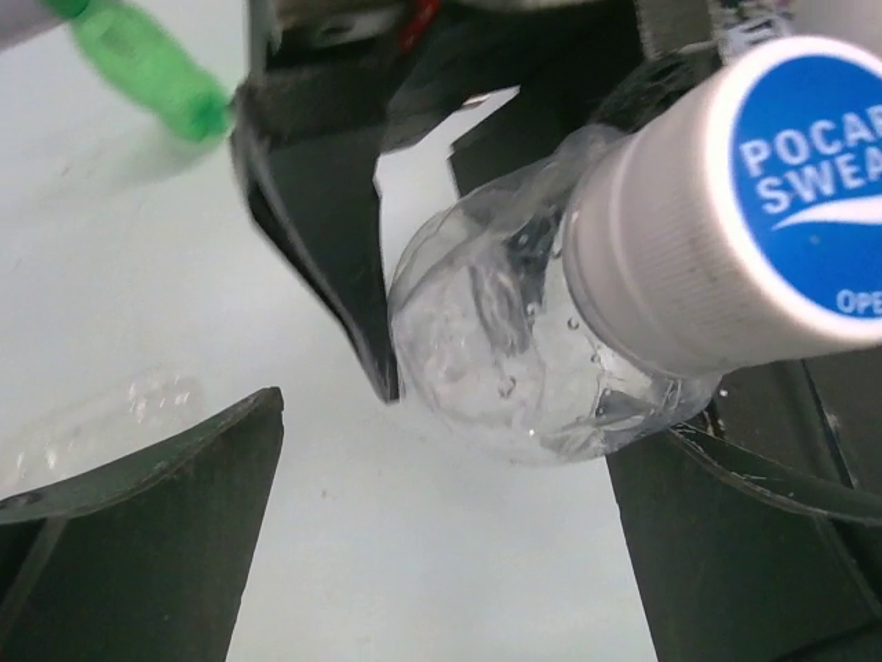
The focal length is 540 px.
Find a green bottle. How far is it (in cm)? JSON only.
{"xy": [139, 58], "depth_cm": 39.7}
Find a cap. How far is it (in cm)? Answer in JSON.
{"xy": [724, 233], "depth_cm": 4.3}
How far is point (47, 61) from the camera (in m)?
0.56
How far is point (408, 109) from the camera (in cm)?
13.3
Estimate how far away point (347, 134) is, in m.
0.10
